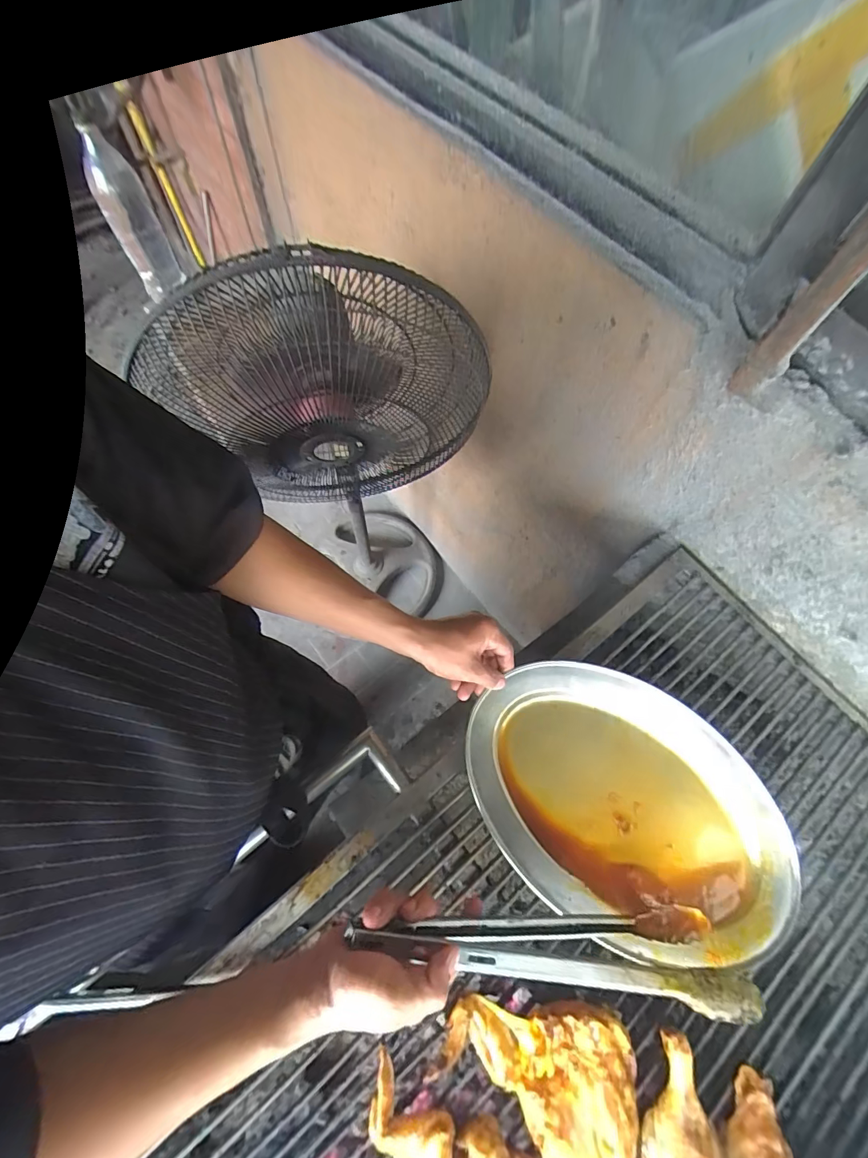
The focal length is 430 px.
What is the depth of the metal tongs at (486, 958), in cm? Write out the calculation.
Endpoints: (348, 923), (764, 1003)
Real size: about 37.1 cm
Size in pixels = sqrt((764 - 348)^2 + (1003 - 923)^2) = 424 px
Distance = focal length * real size / size in pixels = 430 * 37.1 / 424 = 37.6 cm
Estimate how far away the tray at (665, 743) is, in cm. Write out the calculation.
Endpoints: (494, 690), (763, 960)
Real size: about 43.1 cm
Size in pixels = sqrt((763 - 494)^2 + (960 - 690)^2) = 381 px
Distance = focal length * real size / size in pixels = 430 * 43.1 / 381 = 48.6 cm
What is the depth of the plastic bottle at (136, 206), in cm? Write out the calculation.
Endpoints: (85, 125), (169, 294)
Real size: about 35.8 cm
Size in pixels = sqrt((169 - 85)^2 + (294 - 125)^2) = 189 px
Distance = focal length * real size / size in pixels = 430 * 35.8 / 189 = 81.4 cm
